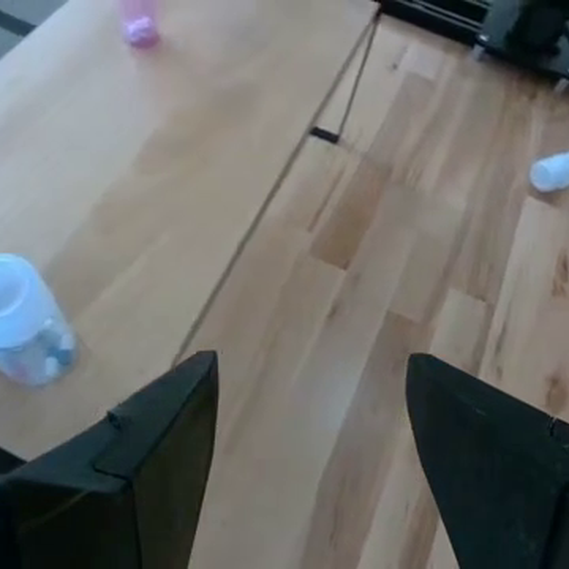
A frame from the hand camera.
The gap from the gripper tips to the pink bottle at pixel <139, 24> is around 31.6 cm.
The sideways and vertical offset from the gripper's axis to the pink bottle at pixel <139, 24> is 10.1 cm left and 10.5 cm up.
